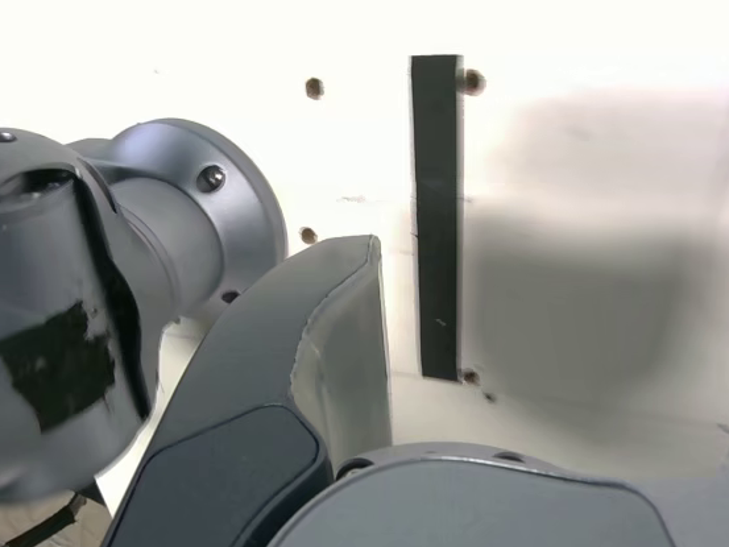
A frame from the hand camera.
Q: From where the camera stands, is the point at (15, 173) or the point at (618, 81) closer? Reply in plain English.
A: The point at (15, 173) is nearer the lens.
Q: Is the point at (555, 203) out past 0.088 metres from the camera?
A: Yes.
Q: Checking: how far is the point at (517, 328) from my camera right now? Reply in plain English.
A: That's 0.230 metres.
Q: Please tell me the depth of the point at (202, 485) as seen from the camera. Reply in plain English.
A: Around 0.065 metres.
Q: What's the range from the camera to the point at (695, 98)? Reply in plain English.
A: Roughly 0.169 metres from the viewpoint.
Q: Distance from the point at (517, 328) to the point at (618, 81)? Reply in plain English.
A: 0.108 metres
